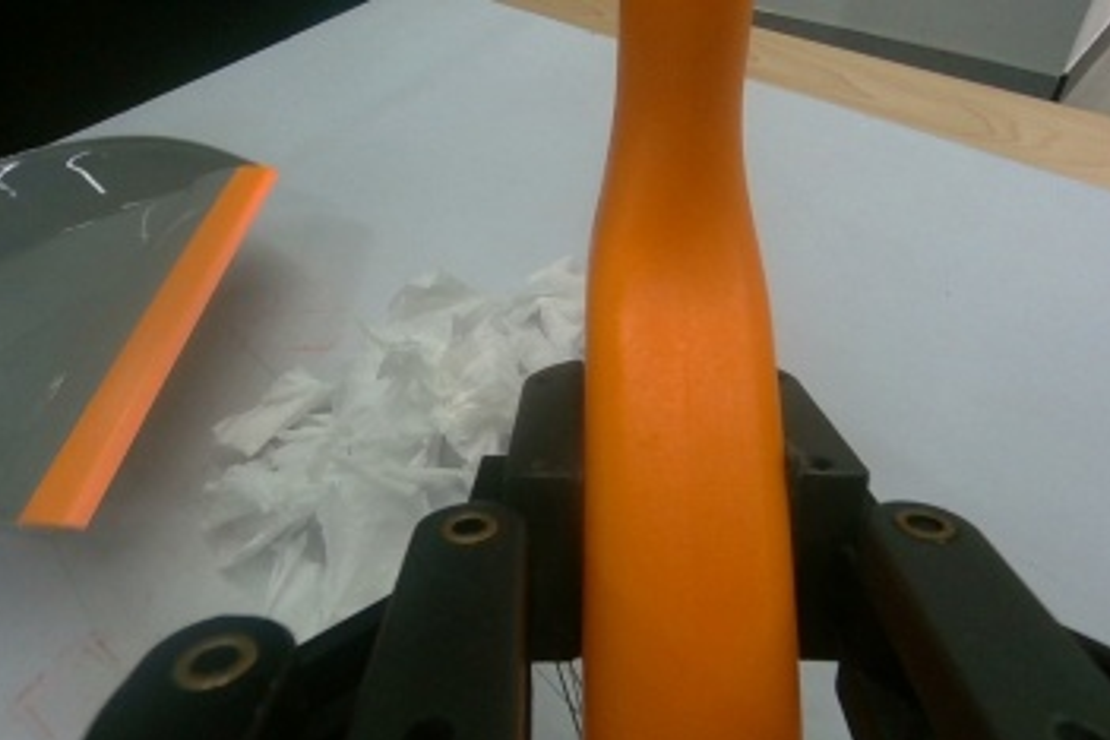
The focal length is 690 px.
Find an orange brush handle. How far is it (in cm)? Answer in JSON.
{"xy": [690, 580], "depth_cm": 7.2}
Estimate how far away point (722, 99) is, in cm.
8.9
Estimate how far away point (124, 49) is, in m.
0.458
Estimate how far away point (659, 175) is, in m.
0.090
